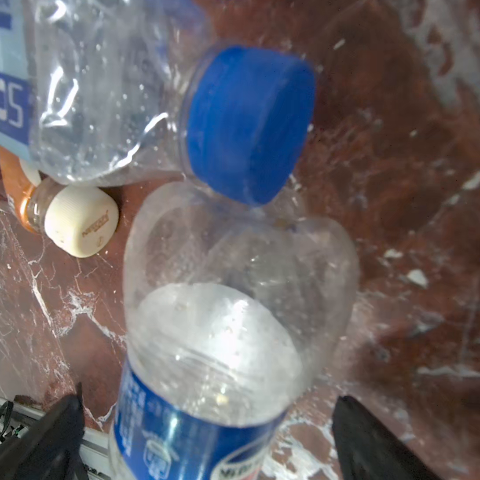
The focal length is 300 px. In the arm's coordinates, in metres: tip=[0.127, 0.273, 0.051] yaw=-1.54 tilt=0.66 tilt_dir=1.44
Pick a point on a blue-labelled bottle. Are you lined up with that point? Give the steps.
Blue-labelled bottle: at (84, 67)
Spot straight below the gripper: (201, 410)
Offset right in the picture: about -0.029 m
Offset up in the picture: about 0.091 m
Picture right, in the arm's axes = (cos(yaw), sin(yaw)) = (cos(-1.54), sin(-1.54)) = (0.031, -1.000)
Picture up, in the arm's axes = (-sin(yaw), cos(yaw)) = (1.000, 0.031)
Move = offset right * picture right + offset up * picture up = -0.029 * (0.031, -1.000) + 0.091 * (1.000, 0.031) = (0.090, 0.032) m
Goal = tip + move = (0.127, 0.273) + (0.090, 0.032) = (0.217, 0.305) m
Distance to move = sqrt(0.090^2 + 0.032^2) = 0.096 m
Lined up (within 0.02 m)? 0.096 >= 0.02, so no
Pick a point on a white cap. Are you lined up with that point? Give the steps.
White cap: at (81, 216)
Spot straight below the gripper: (201, 410)
Offset right in the picture: about -0.081 m
Offset up in the picture: about 0.041 m
Picture right, in the arm's axes = (cos(yaw), sin(yaw)) = (cos(-1.54), sin(-1.54)) = (0.031, -1.000)
Picture up, in the arm's axes = (-sin(yaw), cos(yaw)) = (1.000, 0.031)
Move = offset right * picture right + offset up * picture up = -0.081 * (0.031, -1.000) + 0.041 * (1.000, 0.031) = (0.038, 0.082) m
Goal = tip + move = (0.127, 0.273) + (0.038, 0.082) = (0.165, 0.355) m
Distance to move = sqrt(0.038^2 + 0.082^2) = 0.090 m
Lined up (within 0.02 m)? 0.090 >= 0.02, so no
